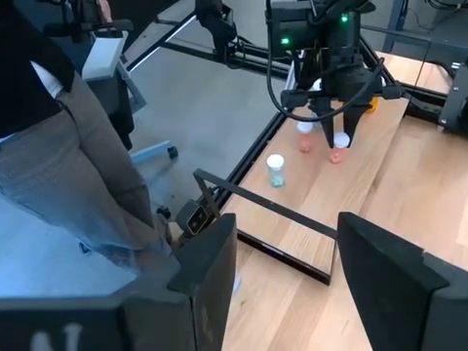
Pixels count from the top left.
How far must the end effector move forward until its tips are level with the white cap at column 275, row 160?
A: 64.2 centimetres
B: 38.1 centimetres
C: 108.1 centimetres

B

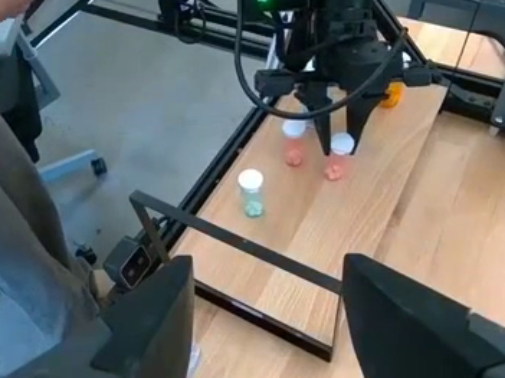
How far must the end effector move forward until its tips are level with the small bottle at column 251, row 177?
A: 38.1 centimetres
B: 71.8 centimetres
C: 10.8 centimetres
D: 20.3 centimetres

A

